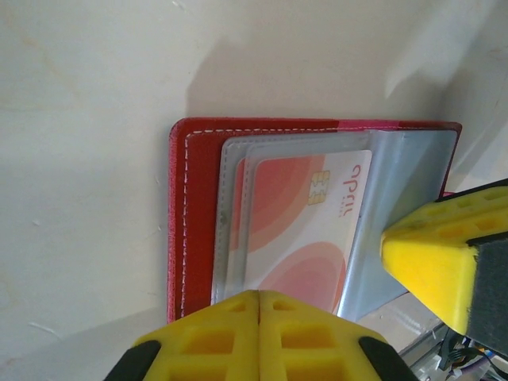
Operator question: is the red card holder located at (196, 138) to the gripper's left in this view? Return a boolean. true
